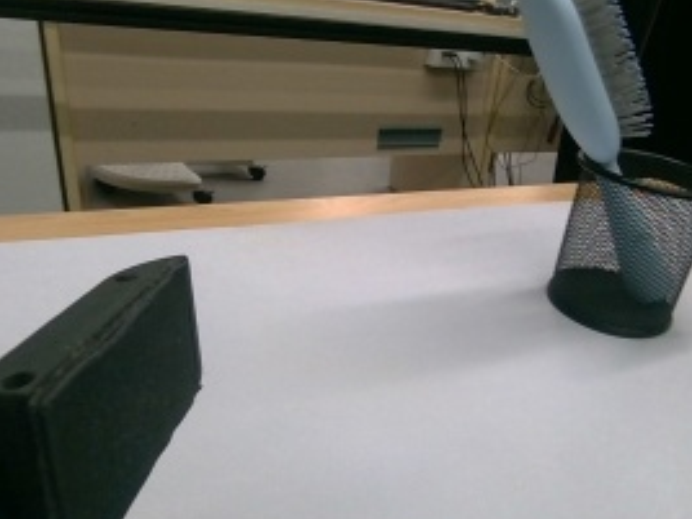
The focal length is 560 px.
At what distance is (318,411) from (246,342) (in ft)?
0.21

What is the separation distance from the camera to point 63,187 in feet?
4.47

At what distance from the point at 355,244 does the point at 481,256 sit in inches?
3.80

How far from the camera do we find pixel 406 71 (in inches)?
60.68

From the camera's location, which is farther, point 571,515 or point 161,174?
point 161,174

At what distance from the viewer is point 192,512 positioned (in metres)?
0.21

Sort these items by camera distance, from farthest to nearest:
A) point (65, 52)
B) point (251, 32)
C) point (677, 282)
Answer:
point (65, 52) → point (251, 32) → point (677, 282)

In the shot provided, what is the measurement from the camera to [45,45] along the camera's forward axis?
122.9 cm

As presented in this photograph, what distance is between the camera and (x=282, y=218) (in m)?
0.50

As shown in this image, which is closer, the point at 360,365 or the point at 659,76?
the point at 360,365

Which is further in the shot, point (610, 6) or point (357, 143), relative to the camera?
point (357, 143)

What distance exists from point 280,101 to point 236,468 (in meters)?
1.35

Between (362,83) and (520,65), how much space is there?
1.691ft

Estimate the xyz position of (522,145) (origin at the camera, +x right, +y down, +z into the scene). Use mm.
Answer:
(592, -379, 1814)

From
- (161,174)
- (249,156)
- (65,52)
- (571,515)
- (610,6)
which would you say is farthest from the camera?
(161,174)

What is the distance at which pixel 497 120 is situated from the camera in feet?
5.67

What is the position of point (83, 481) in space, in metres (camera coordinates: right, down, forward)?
(-0.029, 0.025, 0.066)

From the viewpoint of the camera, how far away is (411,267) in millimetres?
396

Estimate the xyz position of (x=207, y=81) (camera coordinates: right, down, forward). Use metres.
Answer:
(-0.332, -0.434, 1.385)

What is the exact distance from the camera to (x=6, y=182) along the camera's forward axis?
130.2 centimetres

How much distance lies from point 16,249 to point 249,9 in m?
1.10

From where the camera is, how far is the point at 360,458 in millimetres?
237

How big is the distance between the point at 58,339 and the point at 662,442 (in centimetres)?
27.3
